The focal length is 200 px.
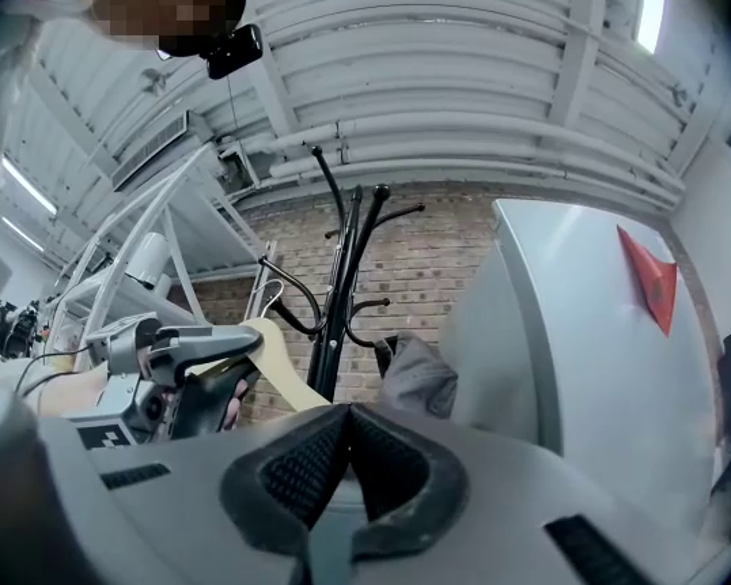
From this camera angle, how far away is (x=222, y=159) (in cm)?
108.5

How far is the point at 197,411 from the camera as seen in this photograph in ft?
0.43

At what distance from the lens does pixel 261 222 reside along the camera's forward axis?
4.277ft

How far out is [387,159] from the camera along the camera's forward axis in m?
1.10

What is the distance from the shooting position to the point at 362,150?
1065 millimetres

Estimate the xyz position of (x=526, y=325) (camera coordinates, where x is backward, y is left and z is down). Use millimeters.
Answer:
(-224, -204, 39)

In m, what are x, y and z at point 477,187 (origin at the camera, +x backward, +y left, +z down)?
(-1.193, -0.732, -0.688)

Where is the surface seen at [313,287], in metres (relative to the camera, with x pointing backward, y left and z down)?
(-0.993, 0.258, -0.025)

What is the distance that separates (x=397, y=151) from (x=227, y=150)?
1.07 meters

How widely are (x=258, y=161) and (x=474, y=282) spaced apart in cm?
152.8

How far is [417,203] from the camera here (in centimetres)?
116.9

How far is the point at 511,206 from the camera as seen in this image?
0.27m

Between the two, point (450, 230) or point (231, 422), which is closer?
point (231, 422)

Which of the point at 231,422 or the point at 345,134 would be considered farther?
the point at 345,134

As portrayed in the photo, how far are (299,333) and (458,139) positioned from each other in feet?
4.58

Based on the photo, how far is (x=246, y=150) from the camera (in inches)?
41.37

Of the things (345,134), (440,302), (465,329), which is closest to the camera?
(465,329)

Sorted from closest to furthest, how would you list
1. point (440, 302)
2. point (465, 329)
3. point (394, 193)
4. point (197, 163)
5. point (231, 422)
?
point (231, 422)
point (465, 329)
point (197, 163)
point (440, 302)
point (394, 193)

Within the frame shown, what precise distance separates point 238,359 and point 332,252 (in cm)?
94.3

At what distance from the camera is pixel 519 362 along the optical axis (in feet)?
0.76

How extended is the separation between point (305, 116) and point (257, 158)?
0.44 metres

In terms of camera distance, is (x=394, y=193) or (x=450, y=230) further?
(x=394, y=193)

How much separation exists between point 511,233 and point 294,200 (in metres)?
1.45
